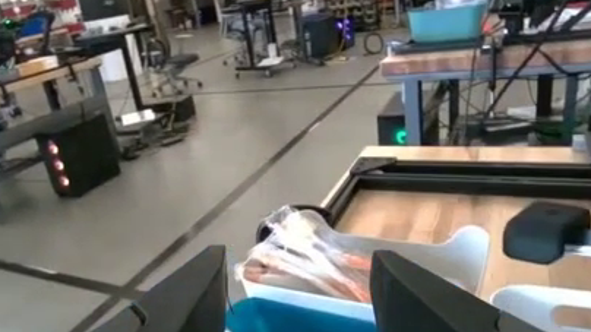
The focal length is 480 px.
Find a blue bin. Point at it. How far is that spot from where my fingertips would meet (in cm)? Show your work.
Where the fingertips would meet: pixel (302, 278), depth ≈ 11.0 cm
Blue bin: pixel (436, 24), depth ≈ 169.2 cm
Ahead = object depth - fingertip depth = 169.2 - 11.0 = 158.2 cm
Right of the fingertips ≈ 62.8 cm
Down from the fingertips ≈ -63.4 cm
Total distance = √(ahead² + right² + down²) = √(158.2² + 62.8² + (-63.4)²) = 181.6 cm
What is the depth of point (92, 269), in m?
2.442
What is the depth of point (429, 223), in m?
0.601
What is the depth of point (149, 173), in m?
3.604
